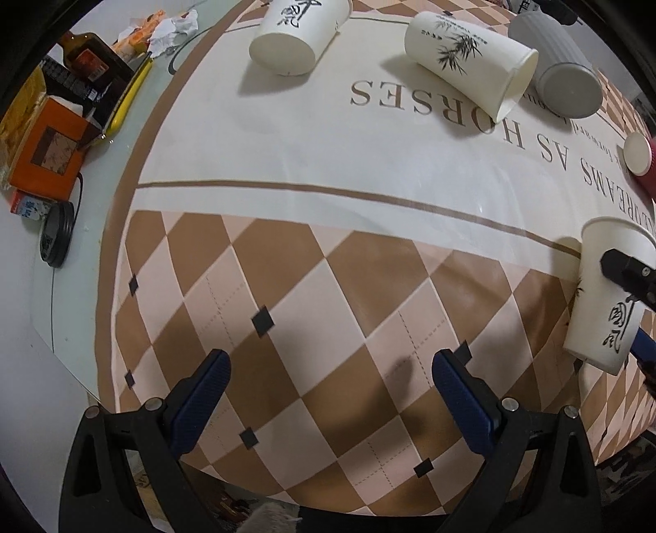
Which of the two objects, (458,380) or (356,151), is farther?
(356,151)

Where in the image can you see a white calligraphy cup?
[299, 33]

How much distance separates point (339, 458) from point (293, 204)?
0.161 m

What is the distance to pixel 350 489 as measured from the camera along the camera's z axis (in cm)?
12.4

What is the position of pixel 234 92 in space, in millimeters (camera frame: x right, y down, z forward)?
(-79, -155, 157)

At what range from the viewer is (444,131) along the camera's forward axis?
0.448ft

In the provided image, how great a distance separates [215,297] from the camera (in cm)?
14.4

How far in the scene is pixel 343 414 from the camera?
130mm

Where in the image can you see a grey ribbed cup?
(562, 69)

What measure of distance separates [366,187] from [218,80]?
18.0cm

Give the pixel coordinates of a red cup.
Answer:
(644, 163)

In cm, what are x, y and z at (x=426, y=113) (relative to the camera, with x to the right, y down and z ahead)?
(6.8, -11.4, 13.9)

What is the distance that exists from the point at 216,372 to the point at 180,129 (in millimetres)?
196

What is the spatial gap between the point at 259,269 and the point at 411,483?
0.579 ft

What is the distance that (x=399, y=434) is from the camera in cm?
12.6

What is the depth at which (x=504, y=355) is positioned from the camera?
122 millimetres

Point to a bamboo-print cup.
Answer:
(468, 60)

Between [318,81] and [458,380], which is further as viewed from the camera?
[318,81]

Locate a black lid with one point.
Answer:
(54, 234)

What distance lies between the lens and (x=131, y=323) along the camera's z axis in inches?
5.92

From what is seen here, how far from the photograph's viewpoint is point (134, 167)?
0.163m

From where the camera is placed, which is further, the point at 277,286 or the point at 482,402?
the point at 277,286
